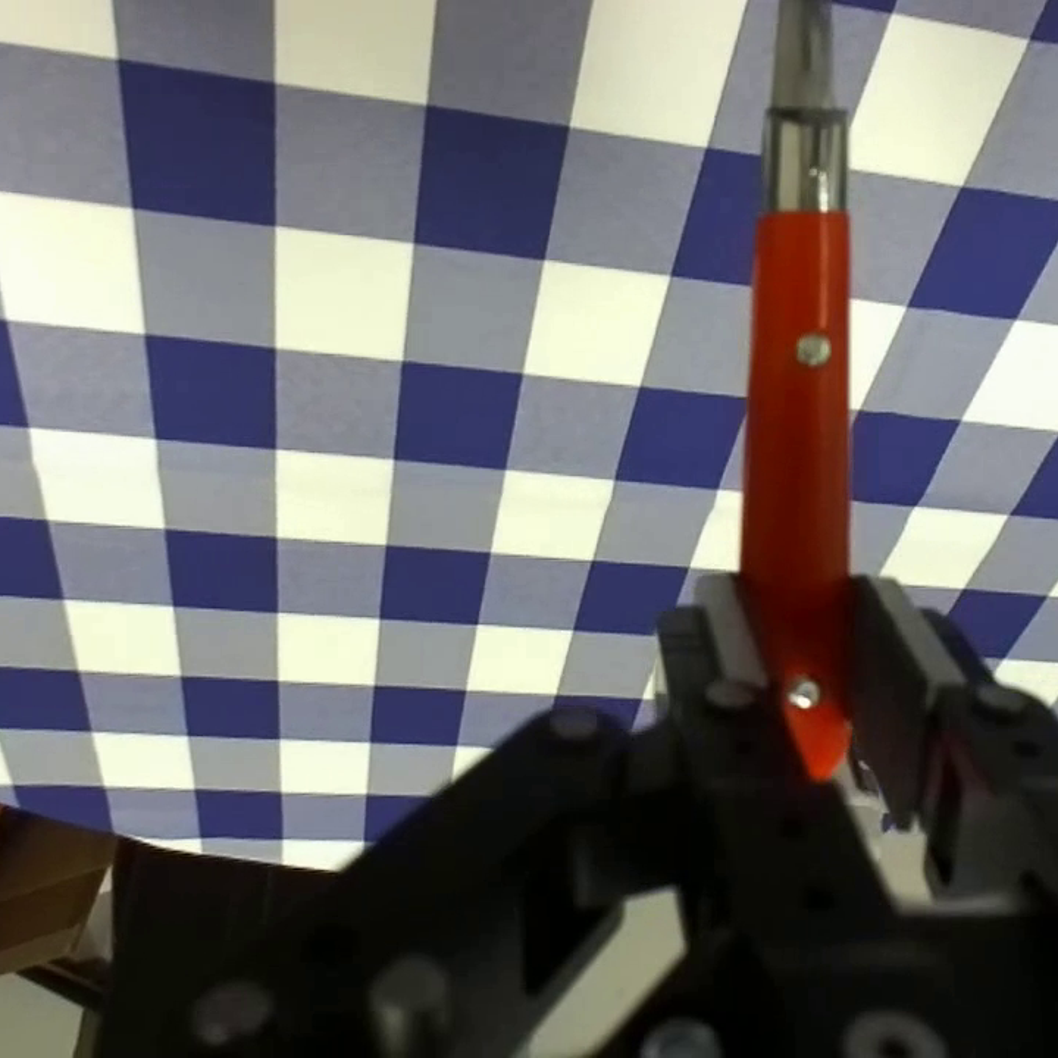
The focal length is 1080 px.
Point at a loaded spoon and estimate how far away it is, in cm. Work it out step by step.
Pixel: (795, 390)
Endpoints: (748, 390), (850, 390)
Apparent size = 850 - 748 = 102 px
Actual size ≈ 1.5 cm
Distance from the camera = focal length × actual size / apparent size = 1080 × 1.5 / 102 = 15.9 cm
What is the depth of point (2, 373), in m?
0.348
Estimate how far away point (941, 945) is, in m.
0.092
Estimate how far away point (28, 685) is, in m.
0.455
